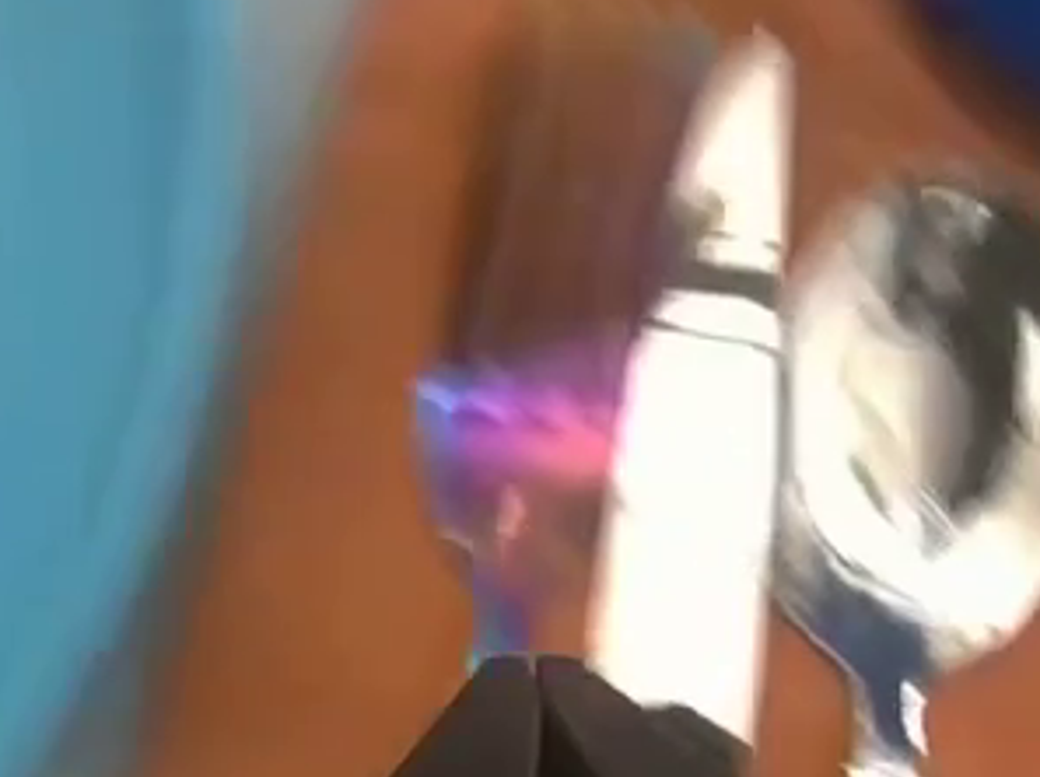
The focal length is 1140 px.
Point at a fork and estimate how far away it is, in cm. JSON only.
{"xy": [607, 64], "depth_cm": 14.0}
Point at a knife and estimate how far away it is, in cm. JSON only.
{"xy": [677, 614], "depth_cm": 13.0}
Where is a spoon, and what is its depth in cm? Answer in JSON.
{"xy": [933, 337], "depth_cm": 13.5}
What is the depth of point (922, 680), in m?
0.134
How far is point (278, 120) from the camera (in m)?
0.142
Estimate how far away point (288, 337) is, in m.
0.136
